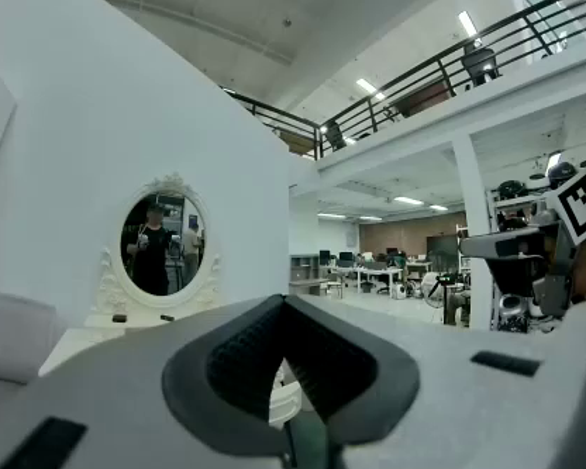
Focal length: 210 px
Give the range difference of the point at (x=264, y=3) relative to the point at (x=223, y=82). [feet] -7.2 feet
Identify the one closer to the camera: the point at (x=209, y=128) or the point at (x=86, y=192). the point at (x=86, y=192)
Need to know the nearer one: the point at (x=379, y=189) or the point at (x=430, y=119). the point at (x=430, y=119)
